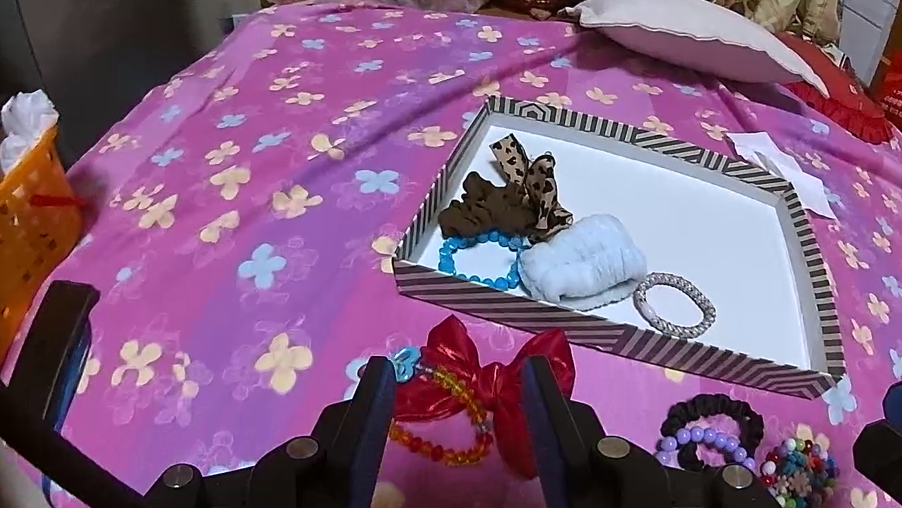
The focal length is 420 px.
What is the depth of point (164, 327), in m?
0.26
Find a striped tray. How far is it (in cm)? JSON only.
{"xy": [598, 338], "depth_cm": 24.4}
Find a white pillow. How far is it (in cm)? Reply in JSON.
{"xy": [687, 32], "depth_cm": 45.2}
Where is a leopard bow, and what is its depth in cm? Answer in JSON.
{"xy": [533, 190], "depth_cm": 26.7}
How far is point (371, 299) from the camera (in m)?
0.28
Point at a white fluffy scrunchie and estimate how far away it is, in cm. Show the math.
Position in the image: (581, 266)
Endpoints: (560, 230), (602, 306)
Size in pixels = √((602 − 560)² + (306 − 230)²) = 87 px
True size ≈ 5.8 cm
Distance = focal length × true size / size in pixels = 420 × 5.8 / 87 = 28.0 cm
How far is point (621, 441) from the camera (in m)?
0.07
